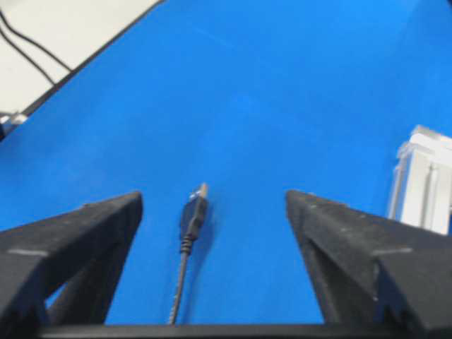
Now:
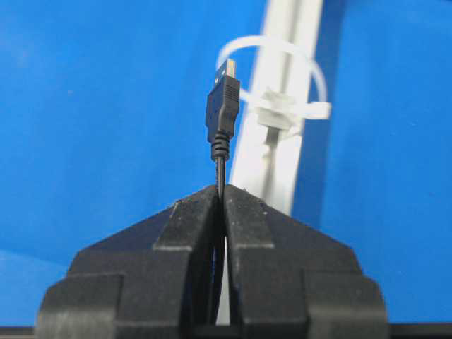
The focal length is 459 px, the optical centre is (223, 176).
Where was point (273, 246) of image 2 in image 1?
on the gripper
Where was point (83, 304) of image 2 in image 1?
on the gripper
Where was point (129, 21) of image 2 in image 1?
[255, 203]
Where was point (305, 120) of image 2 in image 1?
out of view
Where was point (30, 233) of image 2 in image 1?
out of view
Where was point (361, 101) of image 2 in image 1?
out of view
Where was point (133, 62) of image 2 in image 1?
[254, 246]
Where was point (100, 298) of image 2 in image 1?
on the gripper
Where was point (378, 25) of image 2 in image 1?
out of view
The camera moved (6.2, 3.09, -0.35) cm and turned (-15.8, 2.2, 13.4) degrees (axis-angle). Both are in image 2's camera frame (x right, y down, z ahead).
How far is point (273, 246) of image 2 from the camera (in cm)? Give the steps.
Same point in image 1: it moves with the camera, so can't triangulate
Depth: about 9.5 cm
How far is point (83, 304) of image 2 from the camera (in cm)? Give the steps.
Same point in image 1: it moves with the camera, so can't triangulate
Depth: about 7.4 cm
